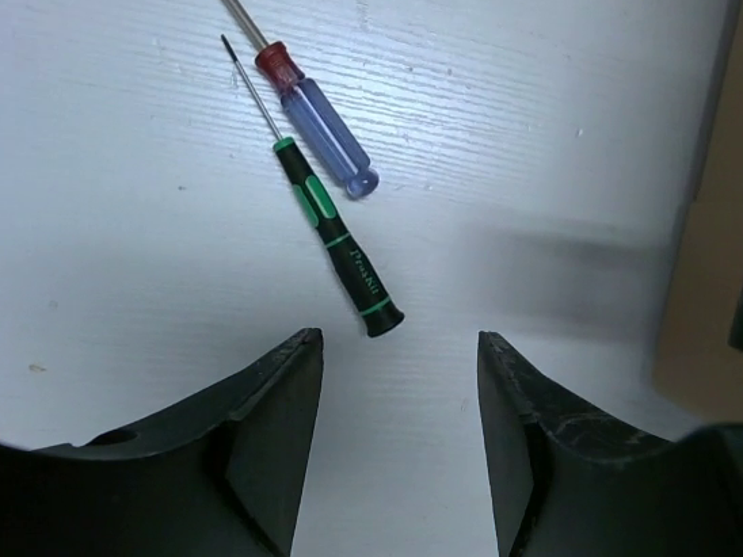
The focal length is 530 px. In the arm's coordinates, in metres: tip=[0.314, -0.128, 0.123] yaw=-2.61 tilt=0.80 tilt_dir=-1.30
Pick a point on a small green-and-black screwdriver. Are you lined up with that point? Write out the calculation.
Small green-and-black screwdriver: at (353, 267)
Going straight down, the gripper lands at: (351, 295)
Error right in the picture ≈ 0.001 m
Error up in the picture ≈ 0.013 m
Picture right, in the arm's axes = (cos(yaw), sin(yaw)) = (cos(-2.61), sin(-2.61)) = (-0.862, -0.507)
Picture up, in the arm's axes = (-sin(yaw), cos(yaw)) = (0.507, -0.862)
Move = error right · picture right + error up · picture up = 0.001 · (-0.862, -0.507) + 0.013 · (0.507, -0.862) = (0.006, -0.012) m
Goal = tip + move = (0.314, -0.128) + (0.006, -0.012) = (0.320, -0.140) m
Distance to move = √(0.006² + (-0.012)²) = 0.013 m
Lined up (within 0.02 m)? 0.013 < 0.02, so yes
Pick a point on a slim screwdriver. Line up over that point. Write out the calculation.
Slim screwdriver: at (308, 107)
Going straight down, the gripper lands at: (351, 295)
Error right in the picture ≈ -0.018 m
Error up in the picture ≈ 0.082 m
Picture right, in the arm's axes = (cos(yaw), sin(yaw)) = (cos(-2.61), sin(-2.61)) = (-0.862, -0.507)
Picture up, in the arm's axes = (-sin(yaw), cos(yaw)) = (0.507, -0.862)
Move = error right · picture right + error up · picture up = -0.018 · (-0.862, -0.507) + 0.082 · (0.507, -0.862) = (0.057, -0.062) m
Goal = tip + move = (0.314, -0.128) + (0.057, -0.062) = (0.371, -0.190) m
Distance to move = √(0.057² + (-0.062)²) = 0.084 m
Already lined up (within 0.02 m)? 0.084 ≥ 0.02, so no
